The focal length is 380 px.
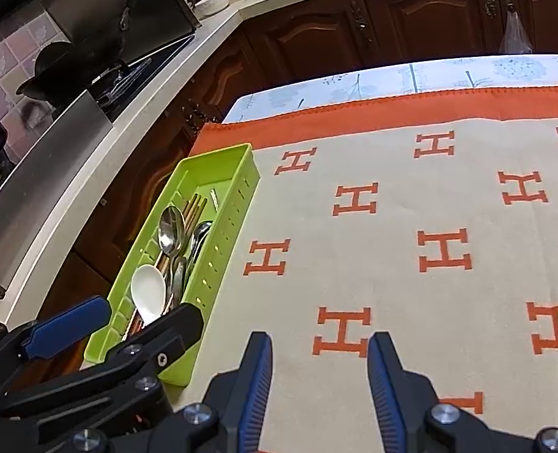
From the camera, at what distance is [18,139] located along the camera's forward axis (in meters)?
0.860

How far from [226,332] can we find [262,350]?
242 millimetres

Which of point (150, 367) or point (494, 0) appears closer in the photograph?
point (150, 367)

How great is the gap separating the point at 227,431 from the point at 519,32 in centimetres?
110.4

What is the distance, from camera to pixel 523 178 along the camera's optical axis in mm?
313

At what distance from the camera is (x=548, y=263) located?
0.248 metres

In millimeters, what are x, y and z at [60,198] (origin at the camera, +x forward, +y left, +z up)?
(513, 344, 47)

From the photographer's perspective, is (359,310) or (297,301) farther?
(297,301)

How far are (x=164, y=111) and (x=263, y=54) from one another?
1.643 ft

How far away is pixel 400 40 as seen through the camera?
0.916 m

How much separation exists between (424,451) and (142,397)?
0.077 meters

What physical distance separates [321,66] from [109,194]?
75.4 centimetres

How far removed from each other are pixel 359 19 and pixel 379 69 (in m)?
0.444

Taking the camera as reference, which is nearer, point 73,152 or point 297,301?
point 297,301

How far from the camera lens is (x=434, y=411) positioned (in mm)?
73

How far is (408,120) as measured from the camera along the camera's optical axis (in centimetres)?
44.3

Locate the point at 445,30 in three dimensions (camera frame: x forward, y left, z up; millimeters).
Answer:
(850, -441, 550)

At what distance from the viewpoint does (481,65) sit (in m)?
0.484

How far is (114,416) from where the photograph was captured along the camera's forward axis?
0.088m

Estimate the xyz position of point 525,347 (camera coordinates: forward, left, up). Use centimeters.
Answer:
(21.7, -17.7, -8.7)

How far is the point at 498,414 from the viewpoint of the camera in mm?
197

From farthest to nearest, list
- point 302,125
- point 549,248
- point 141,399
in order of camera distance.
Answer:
point 302,125
point 549,248
point 141,399

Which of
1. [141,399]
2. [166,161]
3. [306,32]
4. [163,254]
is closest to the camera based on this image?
[141,399]
